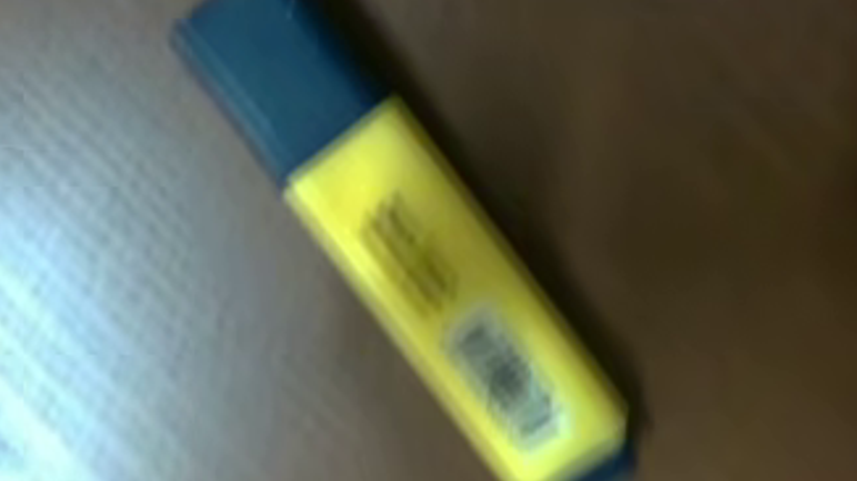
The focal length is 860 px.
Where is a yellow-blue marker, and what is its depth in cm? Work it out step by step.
Position in the image: (379, 201)
Endpoints: (351, 283), (469, 195)
Span in the image = √((469 − 351)² + (283 − 195)²) = 147 px
True span ≈ 2.7 cm
Depth = focal length × true span / span in the image = 860 × 2.7 / 147 = 15.8 cm
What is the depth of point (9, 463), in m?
0.181
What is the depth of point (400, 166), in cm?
15.3
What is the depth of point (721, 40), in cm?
15.6
